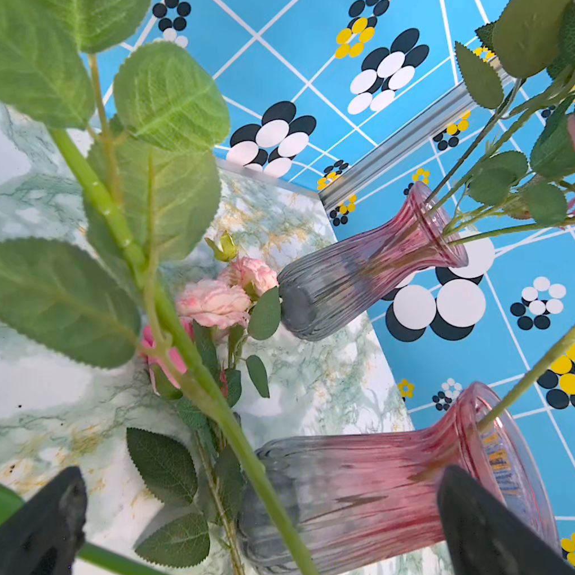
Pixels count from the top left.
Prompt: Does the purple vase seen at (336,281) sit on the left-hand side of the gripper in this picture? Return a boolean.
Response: false

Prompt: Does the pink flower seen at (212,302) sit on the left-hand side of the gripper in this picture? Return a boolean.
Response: true

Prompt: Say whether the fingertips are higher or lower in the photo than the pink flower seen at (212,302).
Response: lower

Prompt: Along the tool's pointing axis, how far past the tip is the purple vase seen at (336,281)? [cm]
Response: 34

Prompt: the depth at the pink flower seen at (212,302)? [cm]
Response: 35

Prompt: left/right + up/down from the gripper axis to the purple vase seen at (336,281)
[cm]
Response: 10 right / 13 down

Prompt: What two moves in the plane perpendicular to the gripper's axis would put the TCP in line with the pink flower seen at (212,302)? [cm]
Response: 4 left / 9 down

